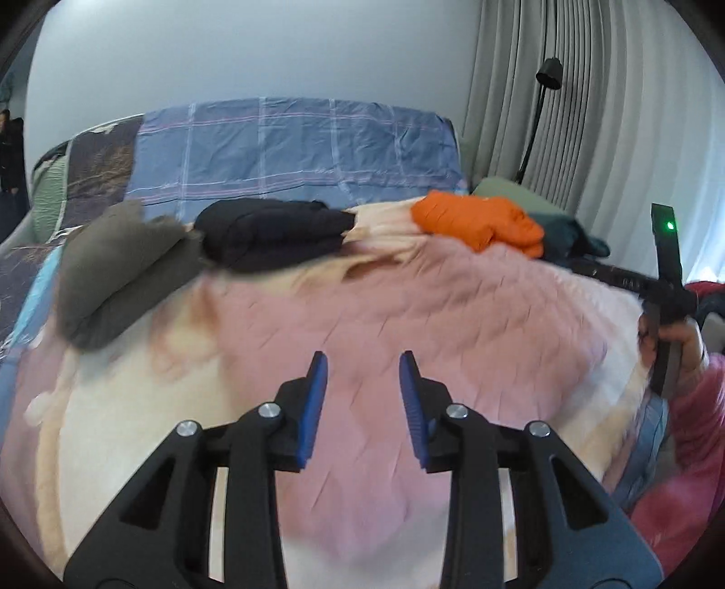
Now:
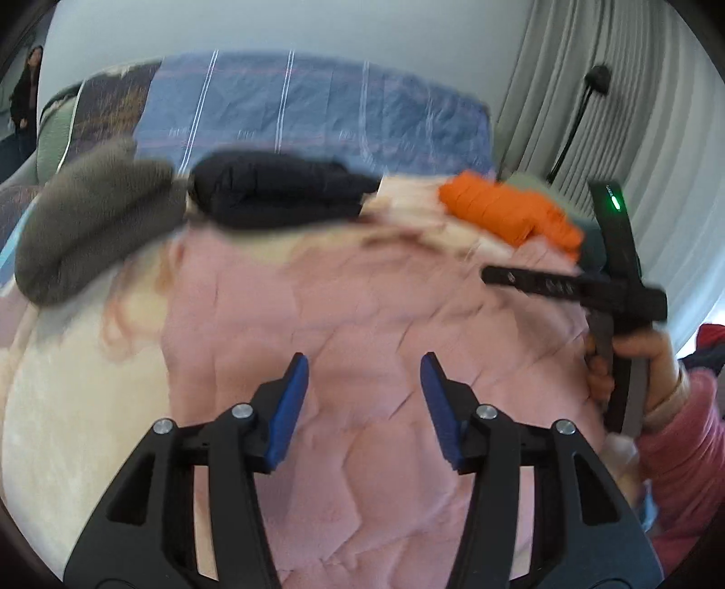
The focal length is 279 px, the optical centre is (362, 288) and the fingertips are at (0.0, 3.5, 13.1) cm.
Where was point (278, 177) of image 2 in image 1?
[273, 224]
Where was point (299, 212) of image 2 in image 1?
[294, 252]
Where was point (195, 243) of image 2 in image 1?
[215, 286]
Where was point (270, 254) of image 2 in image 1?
[277, 289]
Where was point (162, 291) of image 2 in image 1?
[197, 326]
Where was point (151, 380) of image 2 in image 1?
[203, 395]
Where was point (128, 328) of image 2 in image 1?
[174, 358]
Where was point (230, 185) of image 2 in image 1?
[237, 238]
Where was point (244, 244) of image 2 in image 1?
[255, 283]
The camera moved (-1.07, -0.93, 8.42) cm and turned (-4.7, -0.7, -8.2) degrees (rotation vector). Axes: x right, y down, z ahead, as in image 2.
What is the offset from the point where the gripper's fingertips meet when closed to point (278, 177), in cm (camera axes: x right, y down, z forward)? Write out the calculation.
Match in image 1: (273, 224)
Lens distortion: too large to triangulate
Depth ~ 30.9 cm
Right of the camera ~ -10.2 cm
Down from the camera ~ -13.5 cm
Offset = (right, down, depth) - fingertips = (-10.2, -13.5, 30.9) - (0.0, 3.5, 13.1) = (-10.2, -17.0, 17.8) cm
Between the fingers? no
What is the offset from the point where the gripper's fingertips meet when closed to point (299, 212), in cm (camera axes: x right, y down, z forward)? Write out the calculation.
Match in image 1: (294, 252)
Lens distortion: small
Without the rotation = (294, 252) rotated by (4.7, 0.7, 8.2) degrees = (304, 219)
Shift in y = 219 - 212 = 7 px, too small to triangulate
Depth ~ 33.6 cm
Right of the camera ~ -8.0 cm
Down from the camera ~ -9.6 cm
Offset = (right, down, depth) - fingertips = (-8.0, -9.6, 33.6) - (0.0, 3.5, 13.1) = (-8.0, -13.1, 20.5) cm
Between the fingers? no
